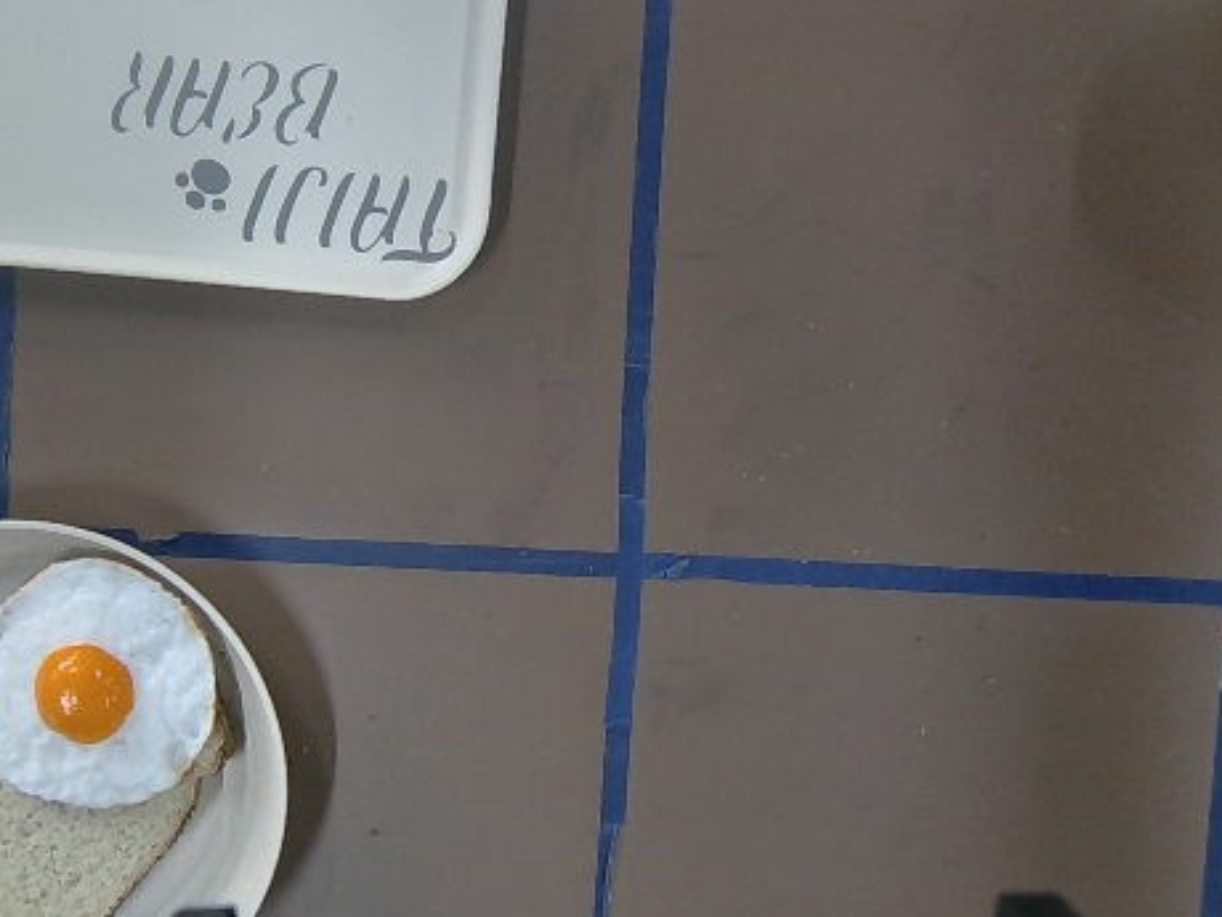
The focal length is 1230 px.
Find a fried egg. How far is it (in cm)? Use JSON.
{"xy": [91, 665], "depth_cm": 44.5}
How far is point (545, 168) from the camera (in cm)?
46.6
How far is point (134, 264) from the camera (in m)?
0.46
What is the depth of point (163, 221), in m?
0.47
